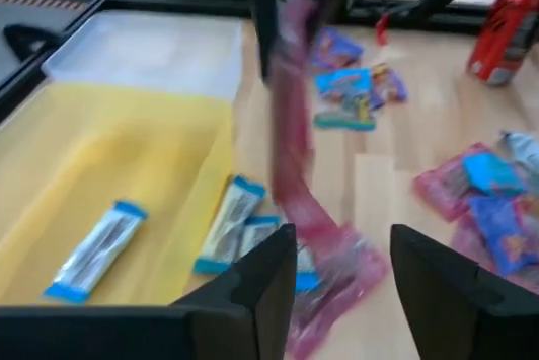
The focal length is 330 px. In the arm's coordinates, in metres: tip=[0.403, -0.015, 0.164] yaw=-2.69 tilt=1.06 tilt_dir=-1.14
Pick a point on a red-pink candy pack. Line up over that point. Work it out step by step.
Red-pink candy pack: at (441, 186)
Spot straight below the gripper: (320, 358)
Gap right in the picture: about 0.122 m
Gap up in the picture: about 0.155 m
Picture right, in the arm's axes = (cos(yaw), sin(yaw)) = (cos(-2.69), sin(-2.69)) = (-0.900, -0.436)
Picture up, in the arm's axes = (-sin(yaw), cos(yaw)) = (0.436, -0.900)
Move = gap right * picture right + gap up * picture up = 0.122 * (-0.900, -0.436) + 0.155 * (0.436, -0.900) = (-0.042, -0.193) m
New position = tip + move = (0.403, -0.015) + (-0.042, -0.193) = (0.361, -0.208) m
Distance to move = sqrt((-0.042)^2 + (-0.193)^2) = 0.198 m
Lined up before the move (within 0.02 m)? 0.198 >= 0.02, so no
